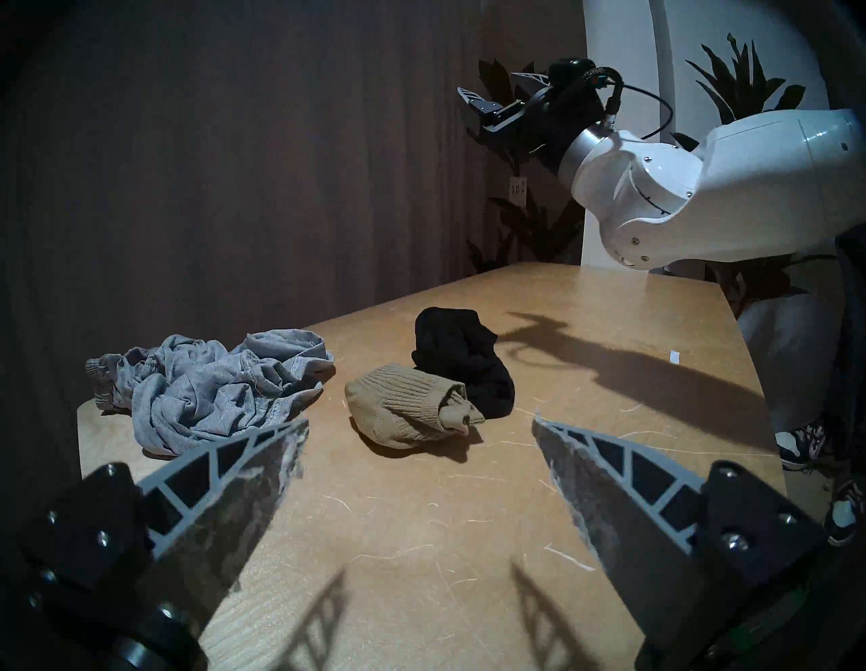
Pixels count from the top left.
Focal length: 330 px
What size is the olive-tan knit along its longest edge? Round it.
roughly 9 centimeters
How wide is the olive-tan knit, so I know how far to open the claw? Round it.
roughly 6 centimeters
